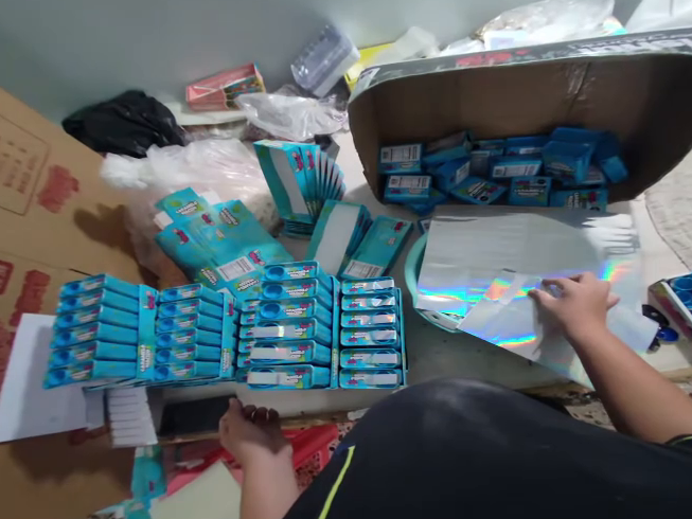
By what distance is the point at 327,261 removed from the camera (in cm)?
75.2

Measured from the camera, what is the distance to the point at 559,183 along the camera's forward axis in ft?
2.302

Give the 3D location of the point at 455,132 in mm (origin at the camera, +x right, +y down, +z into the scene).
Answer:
(237, -353, 746)

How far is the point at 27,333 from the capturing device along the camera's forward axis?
59.3 centimetres

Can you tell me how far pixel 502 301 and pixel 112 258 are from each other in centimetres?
82.0

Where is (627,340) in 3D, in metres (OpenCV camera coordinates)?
(0.437, 0.167, 0.481)

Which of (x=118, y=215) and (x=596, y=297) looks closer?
(x=596, y=297)

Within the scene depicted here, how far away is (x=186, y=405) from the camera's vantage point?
722 millimetres

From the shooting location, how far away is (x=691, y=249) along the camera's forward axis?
1.984 feet

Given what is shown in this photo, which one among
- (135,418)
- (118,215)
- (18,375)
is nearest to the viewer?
(18,375)

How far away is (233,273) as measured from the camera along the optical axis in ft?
2.525

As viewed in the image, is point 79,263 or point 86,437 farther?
point 79,263

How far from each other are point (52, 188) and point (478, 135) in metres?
0.871

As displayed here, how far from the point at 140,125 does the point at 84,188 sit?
12.33 inches

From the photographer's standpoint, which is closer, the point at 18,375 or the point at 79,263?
the point at 18,375

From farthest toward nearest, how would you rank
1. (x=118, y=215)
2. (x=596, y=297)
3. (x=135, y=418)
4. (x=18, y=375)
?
(x=118, y=215) → (x=135, y=418) → (x=18, y=375) → (x=596, y=297)

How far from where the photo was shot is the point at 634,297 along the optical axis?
1.654 feet

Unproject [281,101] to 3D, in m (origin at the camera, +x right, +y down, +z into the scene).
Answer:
(-0.156, -0.512, 0.910)

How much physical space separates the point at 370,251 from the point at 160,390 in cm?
63.4

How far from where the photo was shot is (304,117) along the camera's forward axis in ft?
3.101

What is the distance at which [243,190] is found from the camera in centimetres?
80.8

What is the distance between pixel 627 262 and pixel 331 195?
0.607 m

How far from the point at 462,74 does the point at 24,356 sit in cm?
102.3
